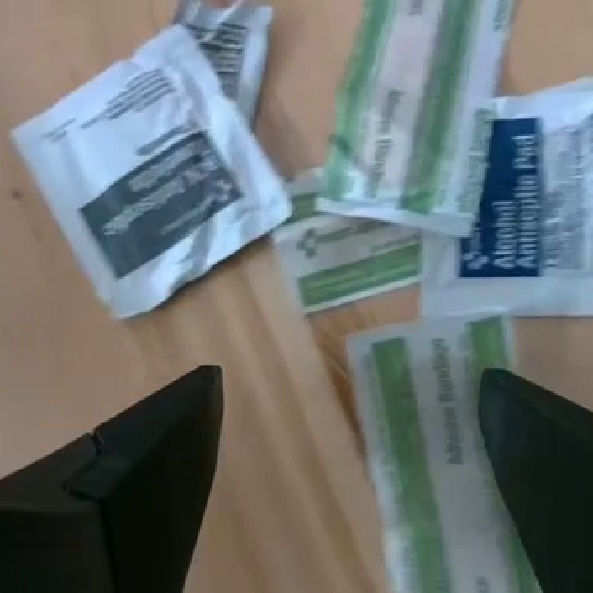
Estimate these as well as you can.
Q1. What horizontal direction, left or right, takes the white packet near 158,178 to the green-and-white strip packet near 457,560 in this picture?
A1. right

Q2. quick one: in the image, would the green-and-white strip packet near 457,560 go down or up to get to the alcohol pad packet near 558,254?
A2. up

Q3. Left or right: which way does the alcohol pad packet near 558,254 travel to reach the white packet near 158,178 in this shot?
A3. left

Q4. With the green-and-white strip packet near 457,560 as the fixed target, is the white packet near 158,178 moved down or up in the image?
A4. down

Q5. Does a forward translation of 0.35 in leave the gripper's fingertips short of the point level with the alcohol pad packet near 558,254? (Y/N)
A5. Y

